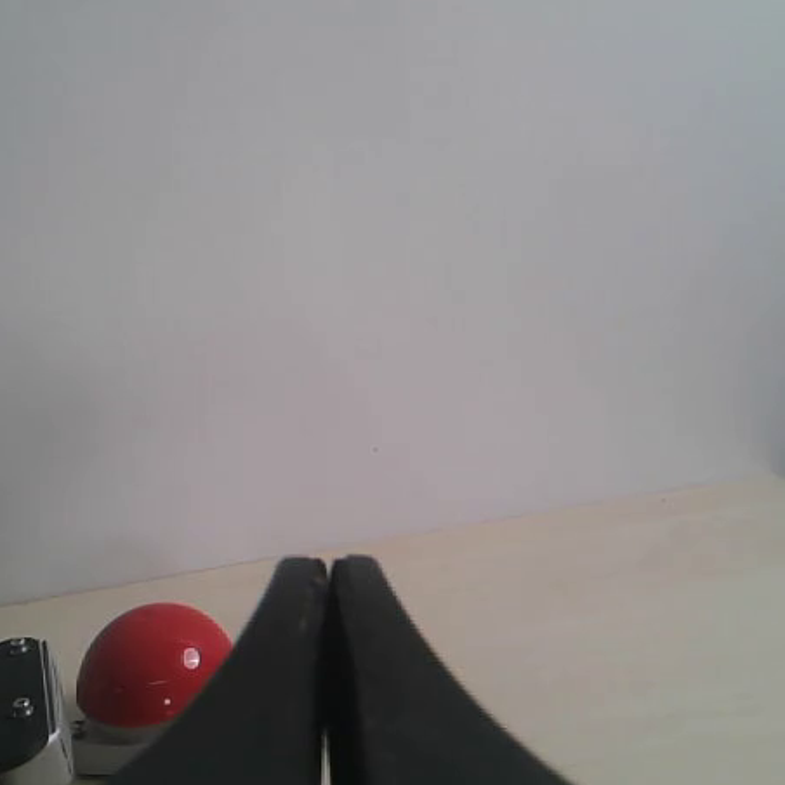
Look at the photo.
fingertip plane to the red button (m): 0.288
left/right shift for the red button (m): 0.091 to the left
